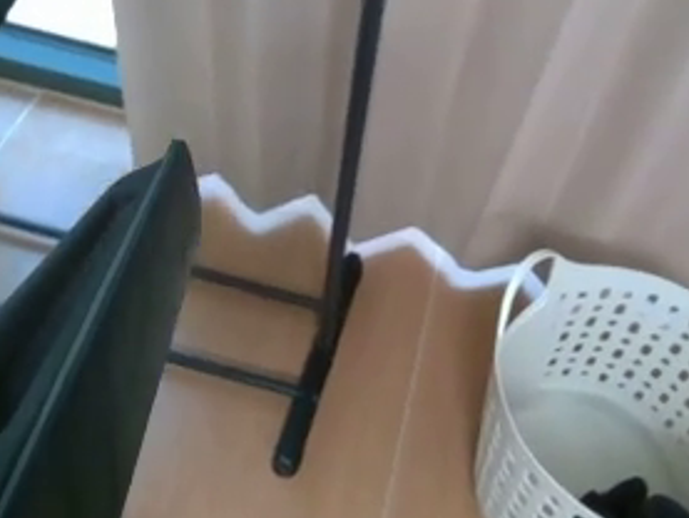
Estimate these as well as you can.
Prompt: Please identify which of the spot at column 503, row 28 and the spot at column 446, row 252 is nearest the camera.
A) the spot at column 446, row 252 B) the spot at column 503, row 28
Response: B

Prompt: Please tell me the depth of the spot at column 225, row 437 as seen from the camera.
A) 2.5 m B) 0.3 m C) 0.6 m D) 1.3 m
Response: D

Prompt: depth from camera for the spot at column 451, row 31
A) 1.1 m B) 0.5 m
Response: A

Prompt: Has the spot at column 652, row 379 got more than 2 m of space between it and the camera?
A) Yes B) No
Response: B

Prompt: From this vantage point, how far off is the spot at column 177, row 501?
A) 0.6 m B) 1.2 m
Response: B

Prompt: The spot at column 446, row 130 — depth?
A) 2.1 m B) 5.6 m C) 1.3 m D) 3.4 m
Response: C

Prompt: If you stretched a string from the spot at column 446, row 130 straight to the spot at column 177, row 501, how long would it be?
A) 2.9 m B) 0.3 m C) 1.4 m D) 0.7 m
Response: D

